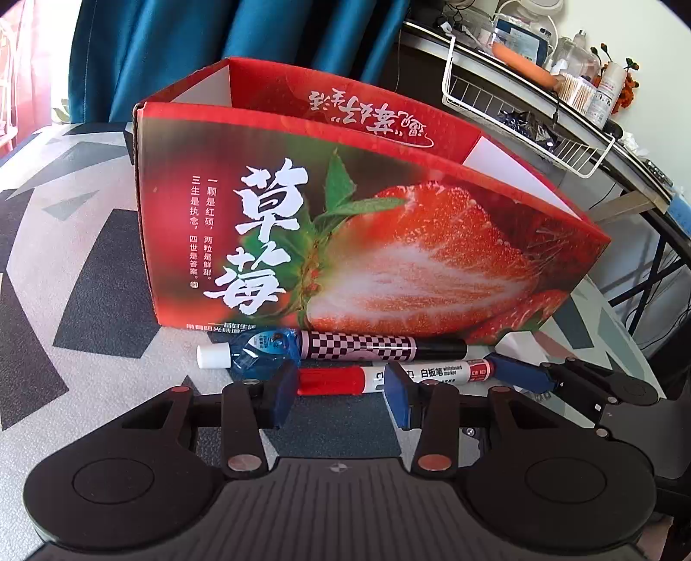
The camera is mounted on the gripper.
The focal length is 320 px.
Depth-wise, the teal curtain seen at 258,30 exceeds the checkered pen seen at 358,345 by 132 mm.
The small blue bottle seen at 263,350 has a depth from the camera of 165 mm.
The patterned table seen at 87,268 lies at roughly 178 mm from the camera.
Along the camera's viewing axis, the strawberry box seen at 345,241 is 146 mm out.
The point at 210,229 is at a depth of 130 mm.
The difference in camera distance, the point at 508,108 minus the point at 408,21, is 192 mm.
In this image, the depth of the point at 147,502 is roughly 42 mm.
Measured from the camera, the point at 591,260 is 187 mm away.
